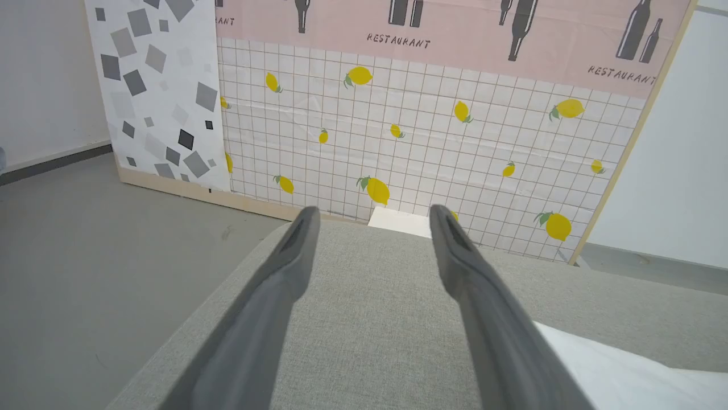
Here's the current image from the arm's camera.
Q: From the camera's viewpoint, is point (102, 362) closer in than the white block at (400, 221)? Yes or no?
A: Yes
